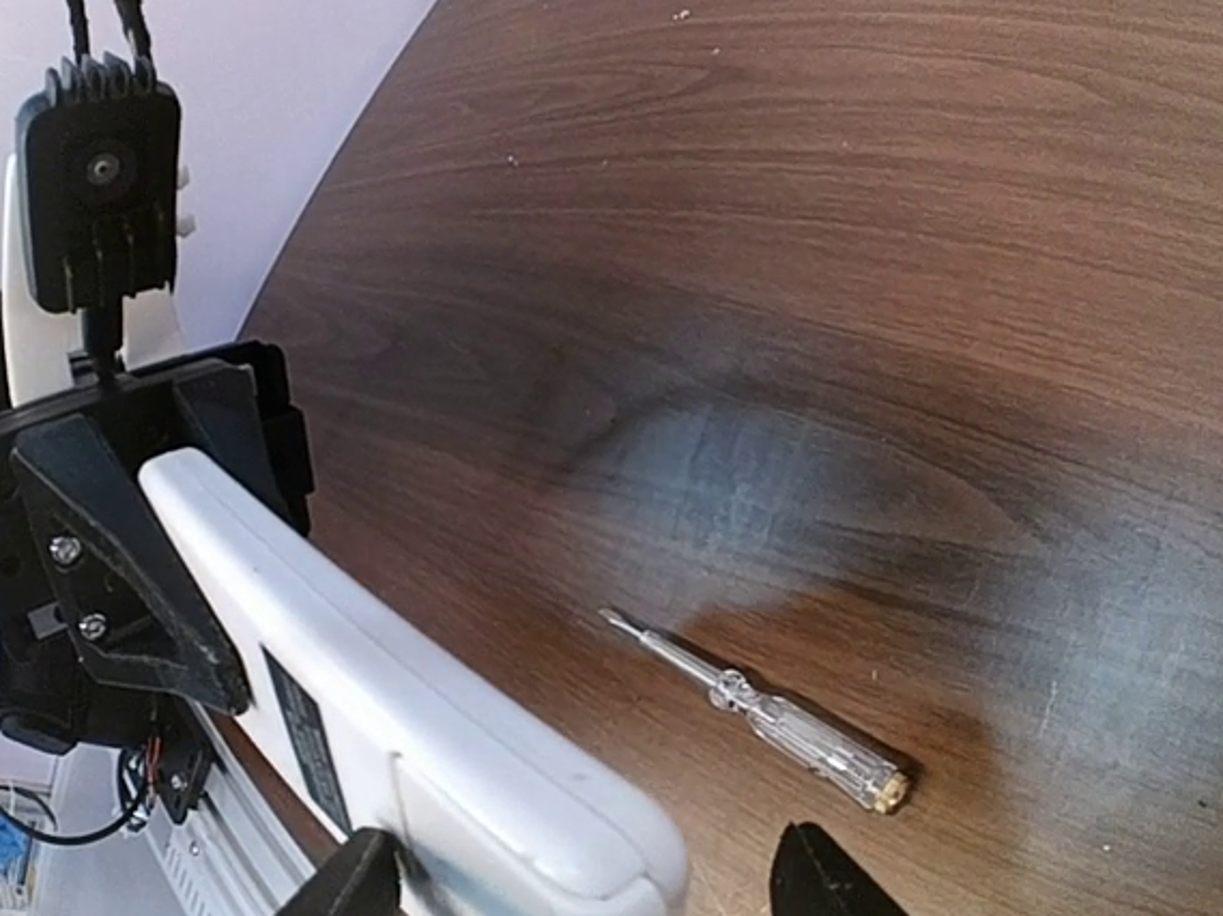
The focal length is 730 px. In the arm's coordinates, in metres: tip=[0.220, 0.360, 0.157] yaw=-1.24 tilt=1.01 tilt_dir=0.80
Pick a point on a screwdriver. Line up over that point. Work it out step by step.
Screwdriver: at (875, 783)
Where the gripper would land: (585, 868)
Error right in the picture ≈ 0.007 m
Error up in the picture ≈ 0.009 m
Picture right, in the arm's axes = (cos(yaw), sin(yaw)) = (cos(-1.24), sin(-1.24)) = (0.325, -0.946)
Picture up, in the arm's axes = (-sin(yaw), cos(yaw)) = (0.946, 0.325)
Move = error right × picture right + error up × picture up = 0.007 × (0.325, -0.946) + 0.009 × (0.946, 0.325) = (0.011, -0.004) m
New position = tip + move = (0.220, 0.360) + (0.011, -0.004) = (0.231, 0.356) m
Length of the move = √(0.011² + (-0.004)²) = 0.012 m
Lined up to begin with (within 0.02 m)? 0.012 < 0.02, so yes
